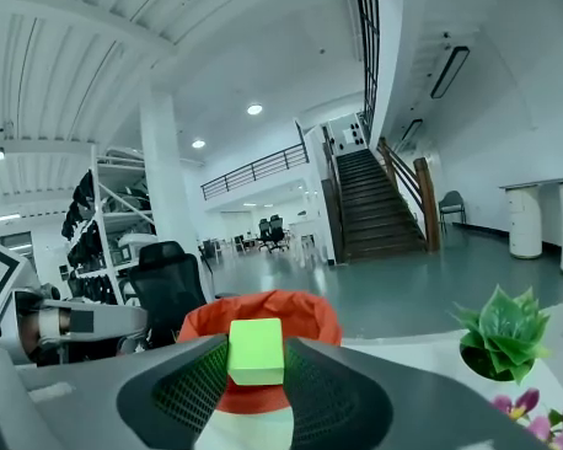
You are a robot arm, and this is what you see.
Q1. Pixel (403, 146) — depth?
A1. Pixel (403, 146) sits 390.7 centimetres from the camera.

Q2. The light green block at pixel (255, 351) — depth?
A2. The light green block at pixel (255, 351) sits 9.6 centimetres from the camera.

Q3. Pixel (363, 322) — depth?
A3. Pixel (363, 322) sits 122.7 centimetres from the camera.

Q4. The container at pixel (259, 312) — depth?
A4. The container at pixel (259, 312) sits 26.1 centimetres from the camera.

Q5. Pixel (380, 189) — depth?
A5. Pixel (380, 189) sits 352.0 centimetres from the camera.

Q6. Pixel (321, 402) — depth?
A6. Pixel (321, 402) sits 6.5 centimetres from the camera.

